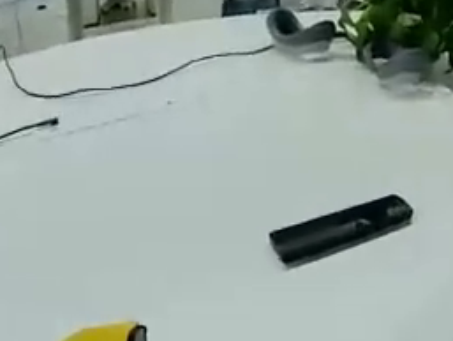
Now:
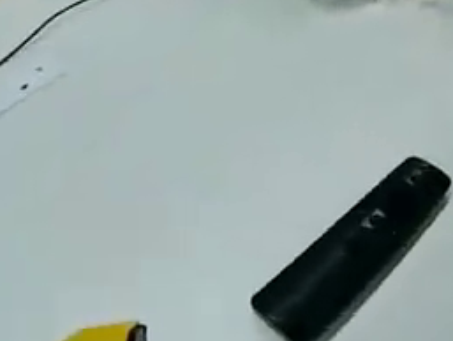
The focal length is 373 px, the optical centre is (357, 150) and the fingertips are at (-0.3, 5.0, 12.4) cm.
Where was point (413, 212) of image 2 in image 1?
[380, 222]
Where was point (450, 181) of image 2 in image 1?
[412, 213]
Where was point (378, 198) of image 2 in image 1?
[362, 210]
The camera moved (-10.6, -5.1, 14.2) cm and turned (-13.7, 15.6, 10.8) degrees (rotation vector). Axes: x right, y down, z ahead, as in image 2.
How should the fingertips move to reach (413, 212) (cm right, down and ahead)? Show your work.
In image 1: (380, 222)
Lens distortion: small
With the camera's turn undone = (380, 222) rotated by (13.7, -15.6, -10.8) degrees = (283, 136)
Shift in x = 283 − 413 = -130 px
Pixels from centre = 283 − 357 = -74 px
Depth = (focal length × move right − pixels from centre × move ahead) / shift = (373 × (-10.6) − (-74) × 14.2) / (-130) = (-3953.8 − (-1050.8)) / (-130) = -2903 / (-130) = 22.3 cm
Right of the camera = (x − centre x) × depth / focal length = (413 − 357) × 22.3 / 373 = 3.3 cm
Down from the camera = (y − centre y) × depth / focal length = (212 − 150) × 22.3 / 373 = 3.7 cm
Offset = (right, down, depth) − fingertips = (3.3, 3.7, 22.3) − (-0.3, 5.0, 12.4) = (3.6, -1.3, 9.9) cm
Would the fingertips close on that exact spot? no
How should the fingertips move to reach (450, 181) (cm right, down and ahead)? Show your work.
In image 1: (412, 213)
Lens distortion: small
With the camera's turn undone = (412, 213) rotated by (13.7, -15.6, -10.8) degrees = (312, 121)
Shift in x = 312 − 450 = -138 px
Pixels from centre = 312 − 357 = -45 px
Depth = (focal length × move right − pixels from centre × move ahead) / shift = (373 × (-10.6) − (-45) × 14.2) / (-138) = (-3953.8 − (-639)) / (-138) = -3314.8 / (-138) = 24.0 cm
Right of the camera = (x − centre x) × depth / focal length = (450 − 357) × 24.0 / 373 = 6.0 cm
Down from the camera = (y − centre y) × depth / focal length = (181 − 150) × 24.0 / 373 = 2.0 cm
Offset = (right, down, depth) − fingertips = (6.0, 2.0, 24.0) − (-0.3, 5.0, 12.4) = (6.3, -3.0, 11.6) cm
Would the fingertips close on that exact spot? no
